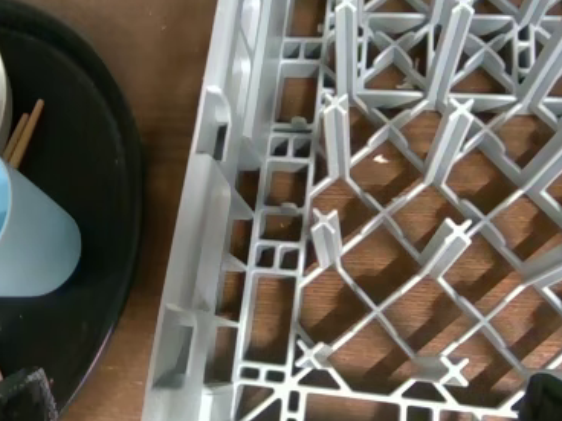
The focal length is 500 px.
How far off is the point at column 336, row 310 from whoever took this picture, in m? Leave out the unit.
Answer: 0.281
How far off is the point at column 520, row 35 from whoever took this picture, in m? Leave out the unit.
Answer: 0.304
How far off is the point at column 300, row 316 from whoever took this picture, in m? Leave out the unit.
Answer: 0.282
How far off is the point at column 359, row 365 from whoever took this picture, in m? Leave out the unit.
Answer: 0.272
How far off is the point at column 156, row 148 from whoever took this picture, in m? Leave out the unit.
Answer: 0.330
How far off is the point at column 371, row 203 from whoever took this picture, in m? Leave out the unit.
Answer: 0.280
